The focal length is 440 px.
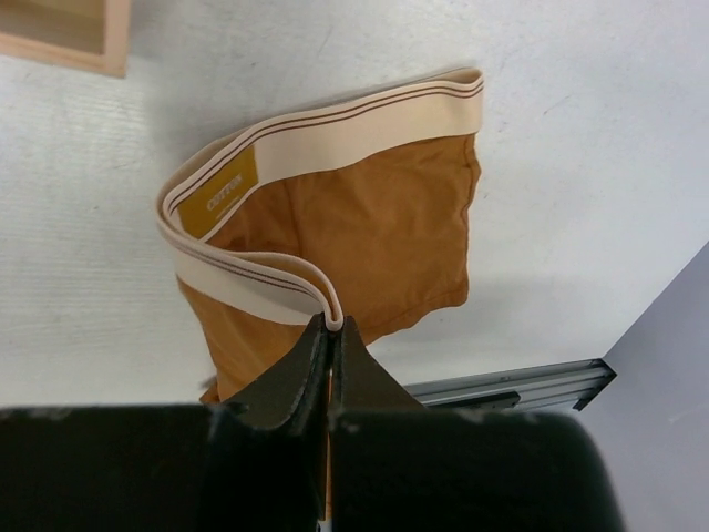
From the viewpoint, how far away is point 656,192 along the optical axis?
1.362 feet

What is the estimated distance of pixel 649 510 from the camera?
636mm

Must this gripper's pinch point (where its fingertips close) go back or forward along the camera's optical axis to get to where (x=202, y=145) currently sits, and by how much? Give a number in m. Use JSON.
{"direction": "forward", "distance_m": 0.071}

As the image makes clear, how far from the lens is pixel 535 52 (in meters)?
0.263

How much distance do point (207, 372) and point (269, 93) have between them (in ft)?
0.690

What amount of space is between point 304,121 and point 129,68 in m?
0.085

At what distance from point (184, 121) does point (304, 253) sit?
10.9 cm

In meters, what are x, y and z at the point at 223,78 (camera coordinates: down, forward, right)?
(-0.091, 0.205, -0.061)

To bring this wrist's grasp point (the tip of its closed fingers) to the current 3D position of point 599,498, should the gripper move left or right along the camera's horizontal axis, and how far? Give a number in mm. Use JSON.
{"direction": "right", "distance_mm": 22}

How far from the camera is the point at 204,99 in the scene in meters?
0.207

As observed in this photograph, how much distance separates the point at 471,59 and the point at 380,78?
0.058 metres

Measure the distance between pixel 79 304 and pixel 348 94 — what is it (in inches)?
7.62

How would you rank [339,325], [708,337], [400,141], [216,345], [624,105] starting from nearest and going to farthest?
[339,325], [400,141], [216,345], [624,105], [708,337]

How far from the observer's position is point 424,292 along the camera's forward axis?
35.7 centimetres

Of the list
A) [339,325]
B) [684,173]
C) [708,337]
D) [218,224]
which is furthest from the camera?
[708,337]

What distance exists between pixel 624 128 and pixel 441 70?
187mm

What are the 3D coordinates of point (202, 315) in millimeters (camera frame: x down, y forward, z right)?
(27, 269, -93)

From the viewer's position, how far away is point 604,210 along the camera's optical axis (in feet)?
1.312

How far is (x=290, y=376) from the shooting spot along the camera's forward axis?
9.0 centimetres

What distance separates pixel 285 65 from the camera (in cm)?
21.2

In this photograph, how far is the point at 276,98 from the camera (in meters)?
0.220

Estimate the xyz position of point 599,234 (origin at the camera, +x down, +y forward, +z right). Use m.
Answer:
(-0.036, 0.423, 0.242)

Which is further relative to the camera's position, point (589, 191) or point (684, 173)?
point (684, 173)

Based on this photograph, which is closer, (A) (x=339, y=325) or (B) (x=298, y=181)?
(A) (x=339, y=325)

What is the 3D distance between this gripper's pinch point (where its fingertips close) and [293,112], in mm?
130

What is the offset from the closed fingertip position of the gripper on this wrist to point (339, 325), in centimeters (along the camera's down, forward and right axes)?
(-0.1, -2.0, 0.1)

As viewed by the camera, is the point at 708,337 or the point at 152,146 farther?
the point at 708,337
